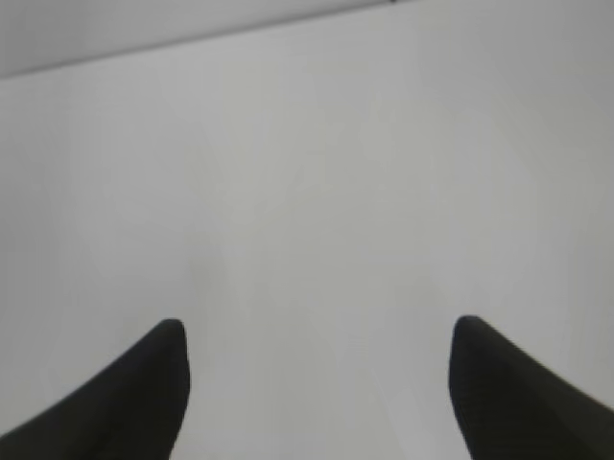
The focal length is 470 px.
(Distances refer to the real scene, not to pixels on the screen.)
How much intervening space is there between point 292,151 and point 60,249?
0.568 ft

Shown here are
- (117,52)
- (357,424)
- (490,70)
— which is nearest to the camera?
(357,424)

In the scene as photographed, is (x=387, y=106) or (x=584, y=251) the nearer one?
(x=584, y=251)

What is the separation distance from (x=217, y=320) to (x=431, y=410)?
13.2 centimetres

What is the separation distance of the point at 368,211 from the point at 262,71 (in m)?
0.138

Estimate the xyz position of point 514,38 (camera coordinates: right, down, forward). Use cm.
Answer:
(13.8, -11.7, 31.6)

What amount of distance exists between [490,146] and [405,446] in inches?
7.08

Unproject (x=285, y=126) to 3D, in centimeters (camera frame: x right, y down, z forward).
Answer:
(-1.5, -6.1, 32.9)

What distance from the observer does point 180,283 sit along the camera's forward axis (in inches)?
11.90

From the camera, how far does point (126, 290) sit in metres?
0.307

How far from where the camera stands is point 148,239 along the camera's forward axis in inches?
12.53

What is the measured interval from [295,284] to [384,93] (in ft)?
0.471

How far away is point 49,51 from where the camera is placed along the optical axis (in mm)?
382

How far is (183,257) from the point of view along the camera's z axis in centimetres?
30.8

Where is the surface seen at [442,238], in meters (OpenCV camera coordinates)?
(0.080, 0.014, 0.279)

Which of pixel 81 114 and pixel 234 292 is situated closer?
pixel 234 292

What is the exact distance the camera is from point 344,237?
0.291m

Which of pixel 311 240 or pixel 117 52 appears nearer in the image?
pixel 311 240

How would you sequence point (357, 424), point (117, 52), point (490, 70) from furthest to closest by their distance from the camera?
point (117, 52) > point (490, 70) > point (357, 424)

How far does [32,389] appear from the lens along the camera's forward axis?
0.296 metres

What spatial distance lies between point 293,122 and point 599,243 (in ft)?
0.655

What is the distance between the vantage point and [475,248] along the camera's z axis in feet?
0.894

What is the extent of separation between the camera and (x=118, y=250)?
0.319 metres
